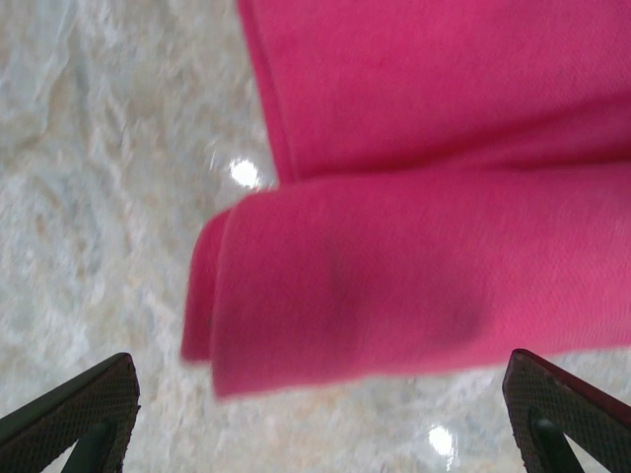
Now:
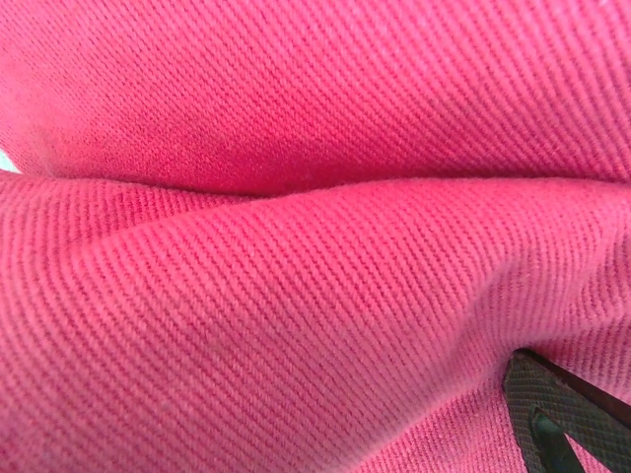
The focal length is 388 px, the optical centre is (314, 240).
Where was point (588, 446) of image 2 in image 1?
on the gripper
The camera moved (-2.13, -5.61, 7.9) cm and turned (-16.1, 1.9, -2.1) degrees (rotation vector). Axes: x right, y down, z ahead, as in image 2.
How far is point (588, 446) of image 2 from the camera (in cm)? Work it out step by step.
Same point in image 1: it moves with the camera, so can't triangulate
Depth: about 6.7 cm
